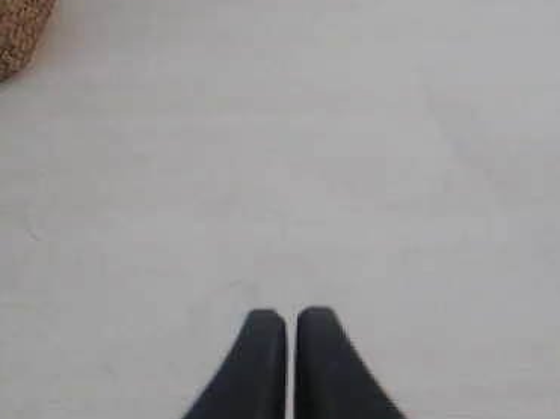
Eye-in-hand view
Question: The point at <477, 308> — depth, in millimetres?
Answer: 322 millimetres.

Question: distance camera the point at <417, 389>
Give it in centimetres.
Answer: 29.2 centimetres.

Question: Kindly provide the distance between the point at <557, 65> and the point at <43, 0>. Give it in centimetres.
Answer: 33.5 centimetres.

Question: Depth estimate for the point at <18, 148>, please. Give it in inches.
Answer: 16.6 inches.

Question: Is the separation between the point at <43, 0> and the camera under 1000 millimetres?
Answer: Yes.

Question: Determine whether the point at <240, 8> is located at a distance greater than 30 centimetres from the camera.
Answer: Yes.

